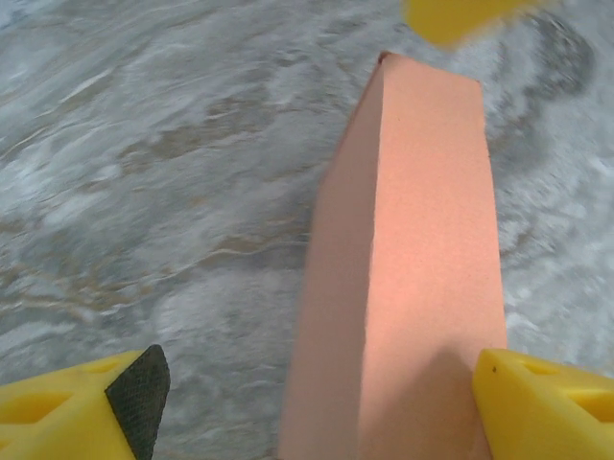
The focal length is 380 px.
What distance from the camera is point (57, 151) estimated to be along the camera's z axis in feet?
0.845

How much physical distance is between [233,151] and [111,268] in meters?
0.107

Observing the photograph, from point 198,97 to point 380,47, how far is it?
0.156 meters

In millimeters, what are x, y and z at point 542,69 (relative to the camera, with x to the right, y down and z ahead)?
(188, -131, 303)

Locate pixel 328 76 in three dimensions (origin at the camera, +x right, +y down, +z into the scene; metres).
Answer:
(0.013, -0.122, 0.297)

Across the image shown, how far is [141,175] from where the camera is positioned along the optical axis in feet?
0.814

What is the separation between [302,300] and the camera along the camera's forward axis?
8.02 inches

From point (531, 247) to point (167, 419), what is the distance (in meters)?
0.222

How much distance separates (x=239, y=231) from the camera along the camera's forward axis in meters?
0.229

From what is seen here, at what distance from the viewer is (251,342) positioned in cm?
19.7

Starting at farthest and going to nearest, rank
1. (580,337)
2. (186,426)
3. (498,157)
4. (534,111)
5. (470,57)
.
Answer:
(470,57)
(534,111)
(498,157)
(580,337)
(186,426)

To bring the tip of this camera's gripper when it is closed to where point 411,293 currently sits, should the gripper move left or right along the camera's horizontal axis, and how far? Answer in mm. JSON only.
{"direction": "right", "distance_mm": 26}

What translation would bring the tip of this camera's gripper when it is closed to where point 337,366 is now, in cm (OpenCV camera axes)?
(0.6, 0.5, 1.8)

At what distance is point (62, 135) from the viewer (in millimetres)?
265

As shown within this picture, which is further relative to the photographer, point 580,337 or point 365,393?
point 580,337

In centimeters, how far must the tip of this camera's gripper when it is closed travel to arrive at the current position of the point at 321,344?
4.3

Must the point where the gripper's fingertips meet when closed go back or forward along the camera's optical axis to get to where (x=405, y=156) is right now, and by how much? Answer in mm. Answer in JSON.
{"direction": "forward", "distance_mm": 30}

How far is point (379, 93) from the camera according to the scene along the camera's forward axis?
13.8 cm

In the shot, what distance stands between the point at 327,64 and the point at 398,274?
0.815 feet

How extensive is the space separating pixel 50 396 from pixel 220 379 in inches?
4.92

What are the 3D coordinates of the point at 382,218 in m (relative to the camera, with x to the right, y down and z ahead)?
(0.021, -0.003, 0.111)

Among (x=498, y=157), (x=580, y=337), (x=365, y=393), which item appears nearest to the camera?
(x=365, y=393)

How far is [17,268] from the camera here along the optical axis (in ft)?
0.707

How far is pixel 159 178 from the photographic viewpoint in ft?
0.812

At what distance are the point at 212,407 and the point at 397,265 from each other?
5.13 inches

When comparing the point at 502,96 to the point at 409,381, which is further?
the point at 502,96

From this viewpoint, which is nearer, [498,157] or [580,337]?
[580,337]
